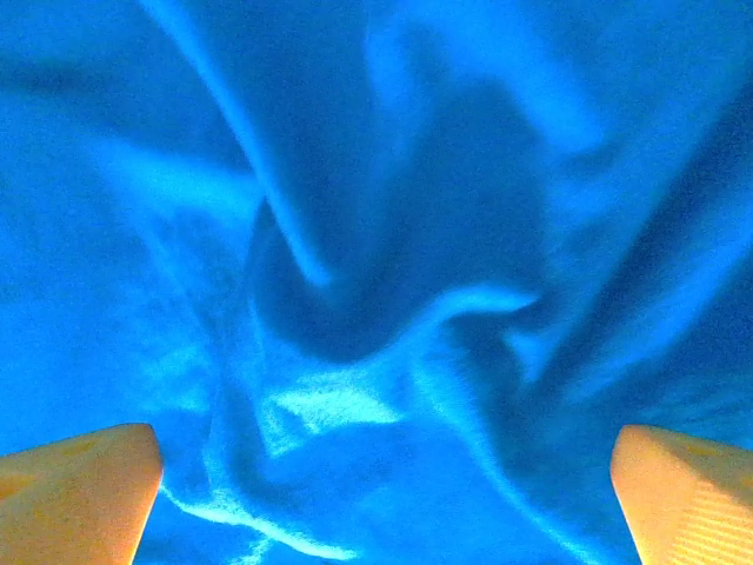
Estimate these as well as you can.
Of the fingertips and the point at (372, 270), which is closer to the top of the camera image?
the point at (372, 270)
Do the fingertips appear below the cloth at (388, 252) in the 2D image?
yes
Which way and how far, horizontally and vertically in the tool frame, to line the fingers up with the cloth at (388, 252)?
0.001 m right and 0.023 m up
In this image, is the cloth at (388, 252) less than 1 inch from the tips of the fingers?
no
